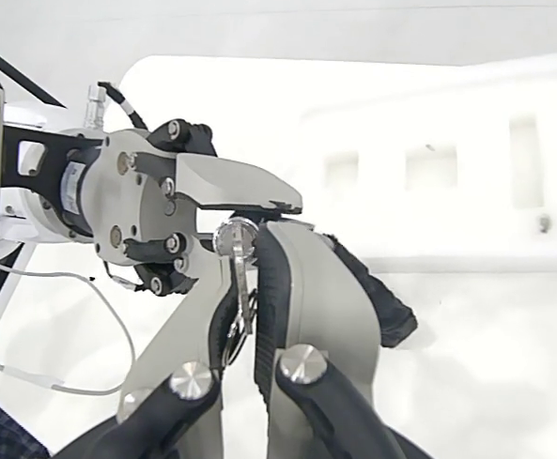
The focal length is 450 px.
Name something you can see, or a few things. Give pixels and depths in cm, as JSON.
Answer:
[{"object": "white foam tray", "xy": [471, 173], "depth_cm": 43.5}]

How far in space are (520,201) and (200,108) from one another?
1.457ft

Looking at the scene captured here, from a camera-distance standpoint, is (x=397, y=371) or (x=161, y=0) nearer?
(x=397, y=371)

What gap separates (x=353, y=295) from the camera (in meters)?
0.10

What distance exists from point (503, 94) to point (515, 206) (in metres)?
0.12

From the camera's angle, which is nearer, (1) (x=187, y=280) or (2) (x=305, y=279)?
(2) (x=305, y=279)

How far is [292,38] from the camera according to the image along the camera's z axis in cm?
142.3

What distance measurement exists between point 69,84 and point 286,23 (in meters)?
0.99

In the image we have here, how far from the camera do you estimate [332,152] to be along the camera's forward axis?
50.6cm

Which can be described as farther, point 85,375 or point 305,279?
point 85,375

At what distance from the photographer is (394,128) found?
487 millimetres

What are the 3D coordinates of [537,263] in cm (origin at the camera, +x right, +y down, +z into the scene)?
(22.1, 2.8, 38.3)

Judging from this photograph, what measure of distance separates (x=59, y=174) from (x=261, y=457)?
1.085ft

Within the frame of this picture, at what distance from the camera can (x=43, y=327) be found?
24.31 inches

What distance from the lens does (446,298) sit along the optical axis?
0.42 meters

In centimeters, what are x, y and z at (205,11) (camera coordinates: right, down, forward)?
(-27.5, -80.0, 165.6)

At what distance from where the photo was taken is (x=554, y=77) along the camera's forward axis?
0.43m

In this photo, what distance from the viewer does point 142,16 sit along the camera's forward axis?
1.83 m
